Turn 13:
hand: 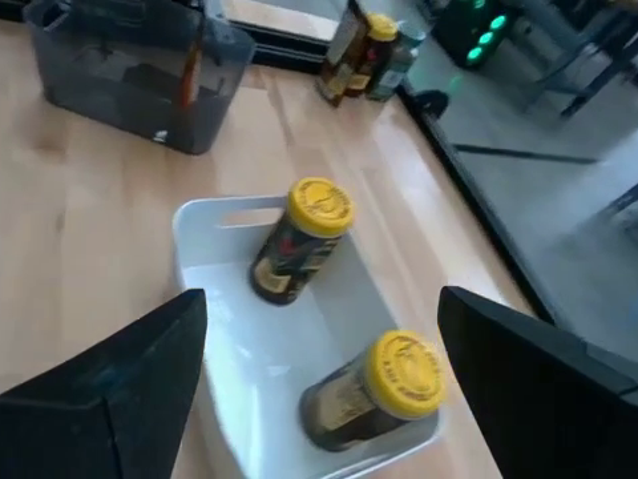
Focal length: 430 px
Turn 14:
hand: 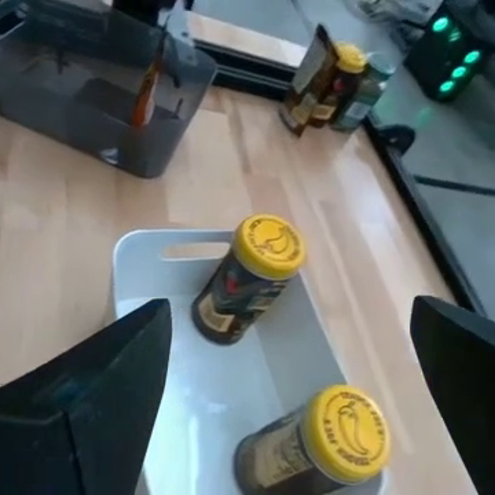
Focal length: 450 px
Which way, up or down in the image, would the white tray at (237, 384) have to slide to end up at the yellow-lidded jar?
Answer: up
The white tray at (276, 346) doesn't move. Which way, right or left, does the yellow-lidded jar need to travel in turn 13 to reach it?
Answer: left
